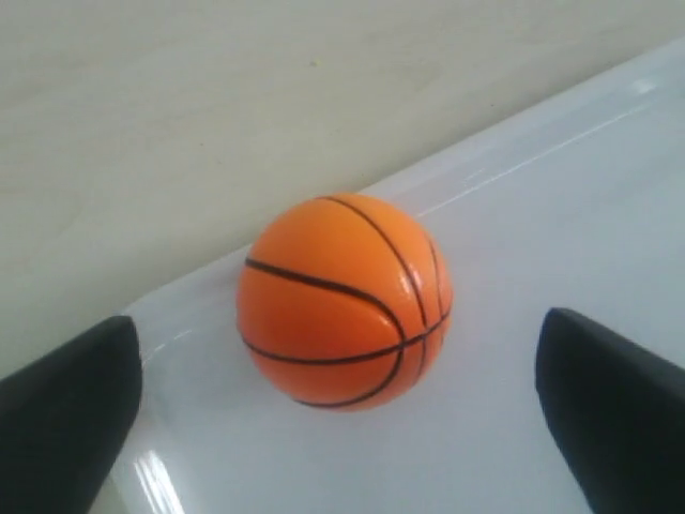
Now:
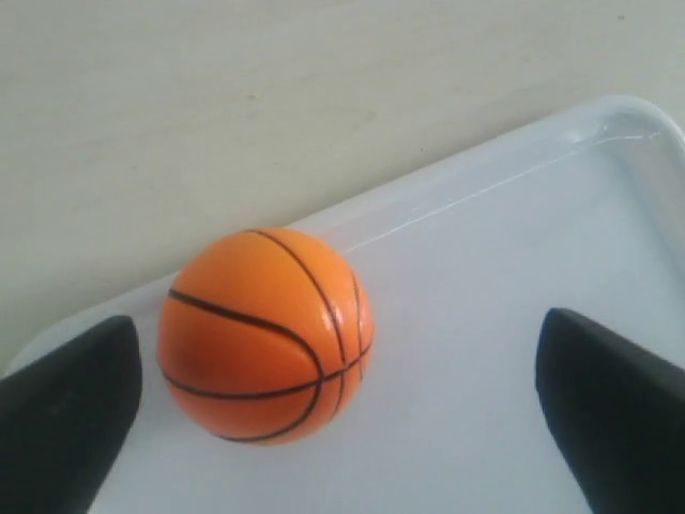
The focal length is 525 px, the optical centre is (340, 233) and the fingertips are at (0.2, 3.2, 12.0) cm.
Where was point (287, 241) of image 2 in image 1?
[361, 206]
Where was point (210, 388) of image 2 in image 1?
[289, 353]
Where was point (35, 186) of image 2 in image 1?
[108, 168]
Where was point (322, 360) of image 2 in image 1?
[402, 324]
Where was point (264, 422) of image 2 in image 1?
[345, 387]
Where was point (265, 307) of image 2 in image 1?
[342, 273]
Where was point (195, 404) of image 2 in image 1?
[275, 369]
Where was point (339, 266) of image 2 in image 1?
[415, 229]
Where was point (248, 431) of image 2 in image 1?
[329, 396]
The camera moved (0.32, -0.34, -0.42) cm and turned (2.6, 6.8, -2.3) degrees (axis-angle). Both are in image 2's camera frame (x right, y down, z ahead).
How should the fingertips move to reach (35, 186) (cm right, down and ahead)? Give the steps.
In image 1: (108, 168)
Lens distortion: small
Corrected for the turn = (108, 168) rotated by (-2.6, -6.8, 2.3) degrees = (33, 178)
Shift in y = 178 - 186 = -8 px, too small to triangulate
Estimated depth ~ 17.6 cm
Right of the camera = (x - centre x) * depth / focal length = (35 - 340) * 17.6 / 525 = -10.2 cm
Down from the camera = (y - centre y) * depth / focal length = (186 - 233) * 17.6 / 525 = -1.6 cm
From the fingertips = (right, down, depth) - fingertips = (-10.2, -1.6, 17.6) - (0.2, 3.2, 12.0) = (-10.4, -4.8, 5.6) cm
Would closing now pinch that exact spot? no
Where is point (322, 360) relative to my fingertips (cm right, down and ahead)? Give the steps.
In image 1: (402, 324)
Lens distortion: small
Corrected for the turn = (402, 324) rotated by (-2.6, -6.8, 2.3) degrees = (336, 349)
Shift in x = 336 - 322 = 14 px
Pixels from centre = 336 - 340 = -4 px
Depth = (focal length * move right - pixels from centre * move ahead) / shift = (525 * 0.32 - (-4) * (-0.42)) / 14 = (168 - 1.68) / 14 = 166.32 / 14 = 11.9 cm
Right of the camera = (x - centre x) * depth / focal length = (322 - 340) * 11.9 / 525 = -0.4 cm
Down from the camera = (y - centre y) * depth / focal length = (360 - 233) * 11.9 / 525 = 2.9 cm
From the fingertips = (right, down, depth) - fingertips = (-0.4, 2.9, 11.9) - (0.2, 3.2, 12.0) = (-0.6, -0.3, -0.1) cm
Would closing now pinch that exact spot? yes
